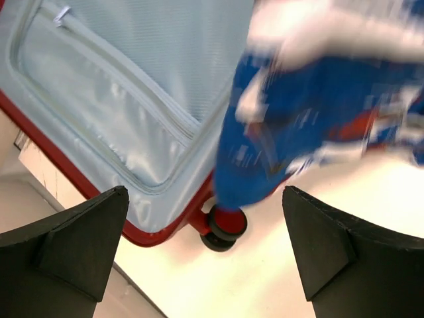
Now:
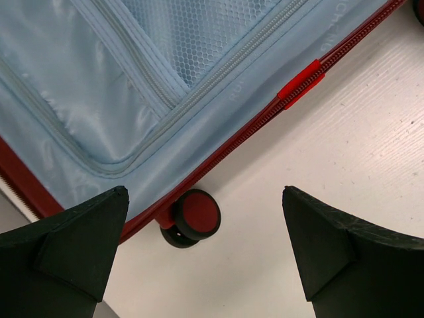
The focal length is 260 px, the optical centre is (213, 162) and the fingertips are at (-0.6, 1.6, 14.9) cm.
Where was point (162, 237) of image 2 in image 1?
[203, 243]
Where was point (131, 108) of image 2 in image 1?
[165, 145]
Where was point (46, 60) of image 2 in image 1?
[110, 125]
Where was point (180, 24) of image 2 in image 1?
[190, 86]
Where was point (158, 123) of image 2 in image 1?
[184, 150]
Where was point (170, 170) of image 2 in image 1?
[195, 180]
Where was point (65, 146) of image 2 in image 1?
[126, 177]
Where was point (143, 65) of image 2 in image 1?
[169, 115]
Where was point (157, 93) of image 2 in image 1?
[180, 131]
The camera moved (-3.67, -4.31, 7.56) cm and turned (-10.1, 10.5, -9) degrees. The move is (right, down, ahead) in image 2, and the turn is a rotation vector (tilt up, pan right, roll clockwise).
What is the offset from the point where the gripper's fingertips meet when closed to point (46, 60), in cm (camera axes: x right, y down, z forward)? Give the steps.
Same point in image 1: (110, 125)
Lens distortion: small
Without the rotation = (110, 125) rotated by (10.1, -10.5, 9) degrees = (55, 48)
Disparity in y = 48 − 60 = -12 px
Pixels from centre = 48 − 162 = -114 px
Depth = (focal length × move down − pixels from centre × move ahead) / disparity = (260 × (-4.31) − (-114) × 7.56) / (-12) = (-1120.6 − (-861.84)) / (-12) = -258.76 / (-12) = 21.6 cm
Right of the camera ≈ -14.2 cm
Down from the camera ≈ -8.6 cm
From the fingertips = (right, down, depth) − fingertips = (-14.2, -8.6, 21.6) − (-0.6, 1.6, 14.9) = (-13.6, -10.2, 6.7) cm
Between the fingers? no
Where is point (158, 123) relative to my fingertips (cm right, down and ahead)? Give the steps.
Same point in image 1: (184, 150)
Lens distortion: small
Without the rotation = (184, 150) rotated by (10.1, -10.5, 9) degrees = (139, 93)
Disparity in y = 93 − 123 = -30 px
Pixels from centre = 93 − 162 = -69 px
Depth = (focal length × move down − pixels from centre × move ahead) / disparity = (260 × (-4.31) − (-69) × 7.56) / (-30) = (-1120.6 − (-521.64)) / (-30) = -598.96 / (-30) = 20.0 cm
Right of the camera = (x − centre x) × depth / focal length = (158 − 213) × 20.0 / 260 = -4.2 cm
Down from the camera = (y − centre y) × depth / focal length = (123 − 162) × 20.0 / 260 = -3.0 cm
From the fingertips = (right, down, depth) − fingertips = (-4.2, -3.0, 20.0) − (-0.6, 1.6, 14.9) = (-3.6, -4.6, 5.1) cm
Between the fingers? no
